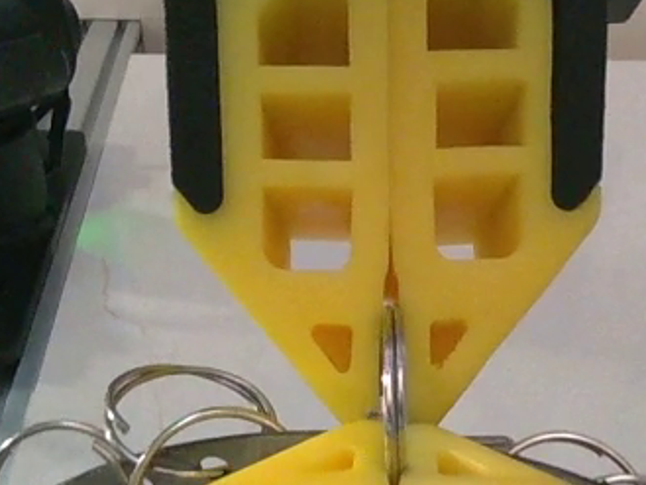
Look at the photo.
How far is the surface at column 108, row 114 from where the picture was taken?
53.7 centimetres
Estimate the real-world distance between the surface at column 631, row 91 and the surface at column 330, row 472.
60.1 centimetres
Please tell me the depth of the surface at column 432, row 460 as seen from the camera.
8.2 centimetres
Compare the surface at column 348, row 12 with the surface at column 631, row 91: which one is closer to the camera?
the surface at column 348, row 12
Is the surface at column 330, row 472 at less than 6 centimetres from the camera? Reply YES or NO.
NO
